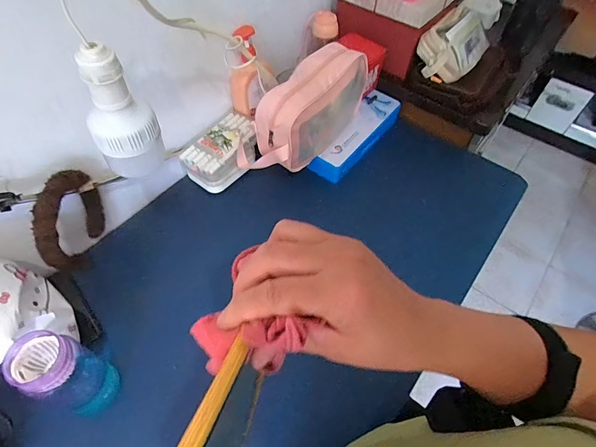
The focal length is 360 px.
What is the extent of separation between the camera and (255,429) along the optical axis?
1.675ft

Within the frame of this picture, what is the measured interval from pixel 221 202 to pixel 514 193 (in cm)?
68.4

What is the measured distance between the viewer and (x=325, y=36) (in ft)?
2.934

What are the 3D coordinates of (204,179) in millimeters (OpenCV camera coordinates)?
(-191, -90, 746)

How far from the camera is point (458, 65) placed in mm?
857

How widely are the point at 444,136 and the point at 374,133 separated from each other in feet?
0.701

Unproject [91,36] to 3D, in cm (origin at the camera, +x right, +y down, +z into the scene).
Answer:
(-30.6, -27.8, 54.1)

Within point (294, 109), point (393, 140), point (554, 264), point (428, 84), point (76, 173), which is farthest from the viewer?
point (554, 264)

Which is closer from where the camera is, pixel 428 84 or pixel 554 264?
pixel 428 84

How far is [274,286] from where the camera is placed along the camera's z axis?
0.195 meters

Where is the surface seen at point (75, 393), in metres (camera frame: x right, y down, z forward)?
(-0.319, 0.243, 0.522)

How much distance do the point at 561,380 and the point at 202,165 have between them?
0.648 metres

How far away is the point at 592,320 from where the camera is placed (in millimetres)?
2149

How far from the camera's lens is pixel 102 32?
1.794 ft

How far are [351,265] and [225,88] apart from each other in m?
0.704

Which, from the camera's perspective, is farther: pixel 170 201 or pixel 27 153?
pixel 170 201

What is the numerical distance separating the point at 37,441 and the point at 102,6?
0.623 m

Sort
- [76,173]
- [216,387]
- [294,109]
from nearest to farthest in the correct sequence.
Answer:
[216,387], [76,173], [294,109]

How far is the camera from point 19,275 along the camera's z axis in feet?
1.706

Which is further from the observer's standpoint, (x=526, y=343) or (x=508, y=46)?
(x=508, y=46)

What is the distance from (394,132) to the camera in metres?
1.011

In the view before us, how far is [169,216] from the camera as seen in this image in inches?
32.56

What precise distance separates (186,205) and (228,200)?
97 millimetres
